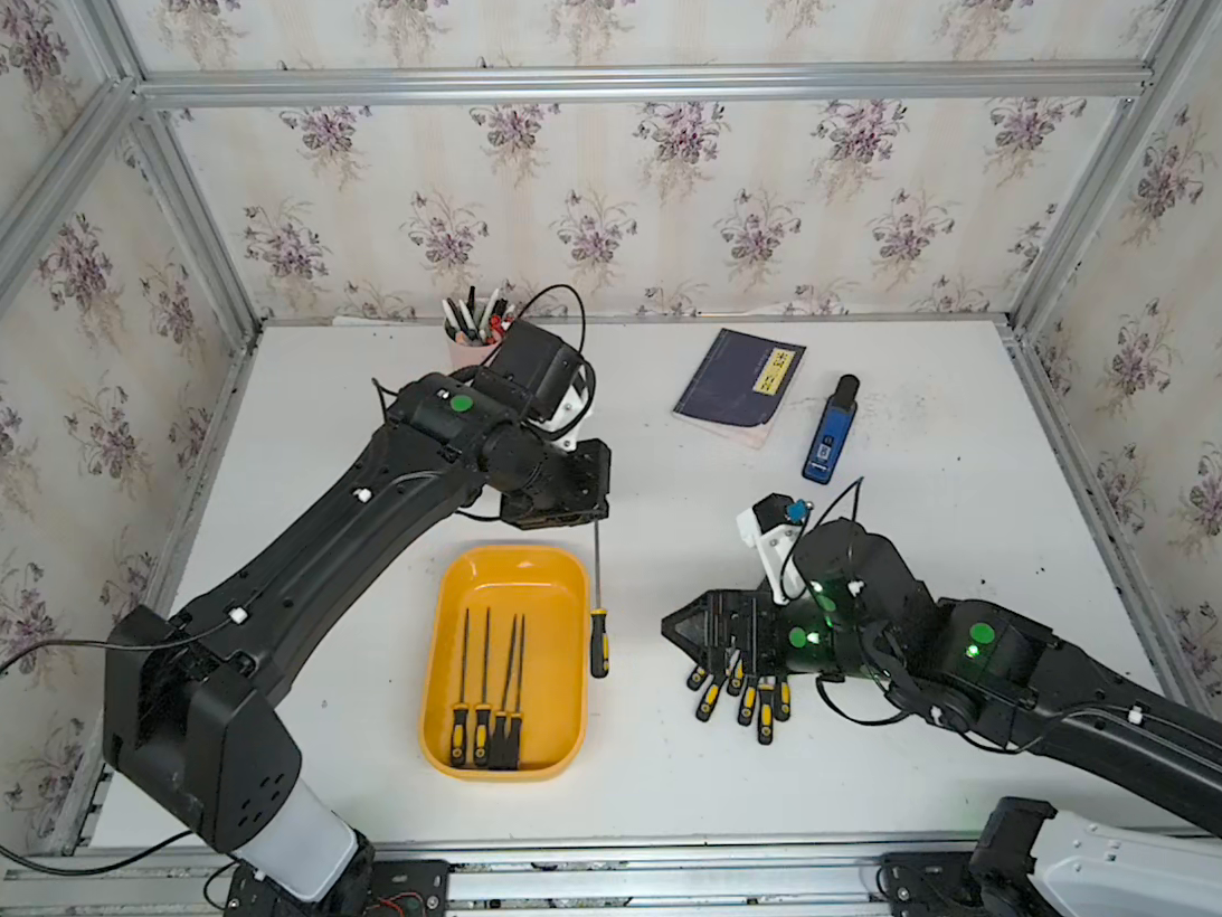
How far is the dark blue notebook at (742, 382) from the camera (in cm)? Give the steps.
Opposite edges: (700, 363), (784, 402)
Real size ~ 13.1 cm
Apparent size = sqrt((784 - 700)**2 + (402 - 363)**2) = 93 px
Focal length ~ 820 px
Depth = focal length * real size / apparent size = 820 * 13.1 / 93 = 115.5 cm
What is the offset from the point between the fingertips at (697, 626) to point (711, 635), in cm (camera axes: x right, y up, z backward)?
0.1, 2.1, 9.9
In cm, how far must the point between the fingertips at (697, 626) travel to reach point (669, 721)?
17.6
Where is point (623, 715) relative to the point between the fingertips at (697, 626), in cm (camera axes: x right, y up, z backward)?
-6.5, -12.8, -12.3
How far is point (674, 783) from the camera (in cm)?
82.2
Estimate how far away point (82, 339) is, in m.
0.903
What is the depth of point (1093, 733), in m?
0.486
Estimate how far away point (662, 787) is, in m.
0.826
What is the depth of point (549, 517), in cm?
69.8
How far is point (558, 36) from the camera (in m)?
0.952
